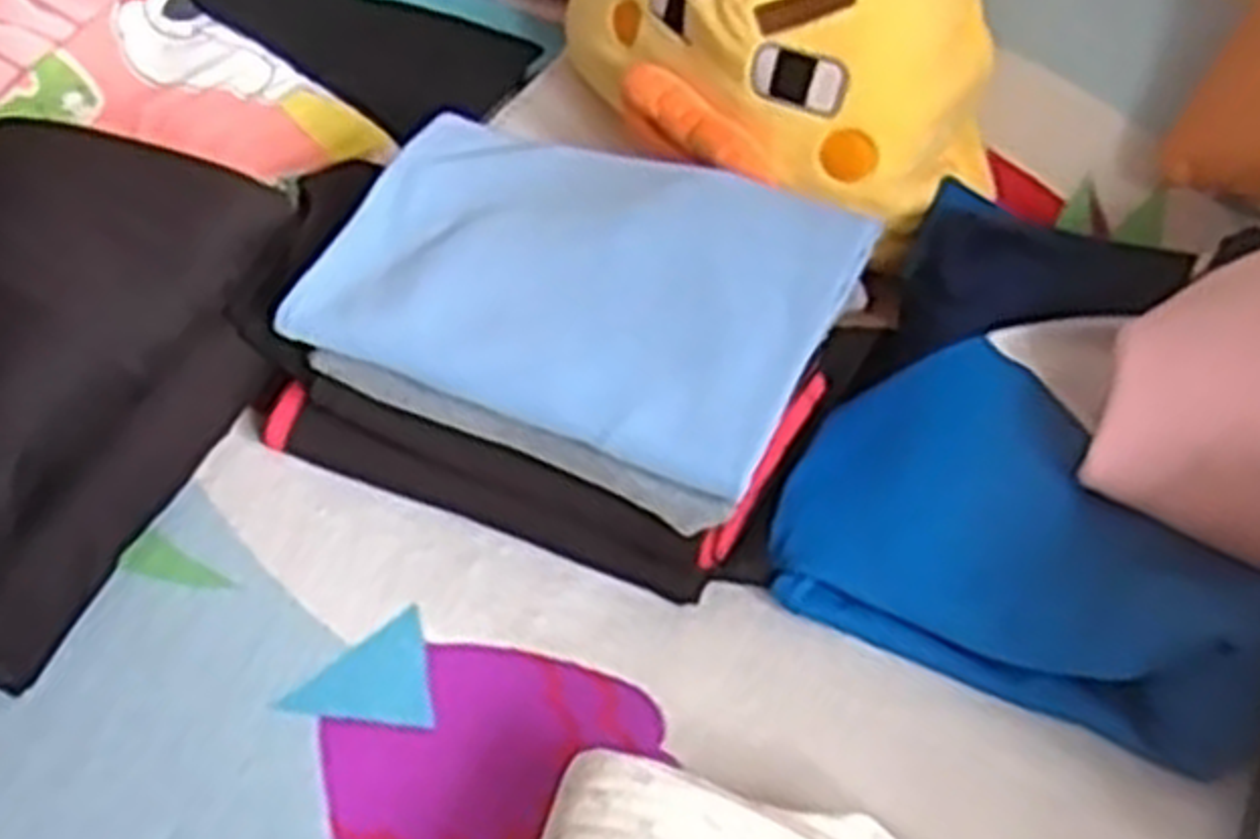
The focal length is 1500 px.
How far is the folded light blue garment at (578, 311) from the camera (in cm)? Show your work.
Opposite edges: (362, 199), (809, 365)
Actual size ~ 24.4 cm
Size in pixels = sqrt((809 - 362)**2 + (365 - 199)**2) = 477 px
Depth = focal length * actual size / size in pixels = 1500 * 24.4 / 477 = 76.7 cm
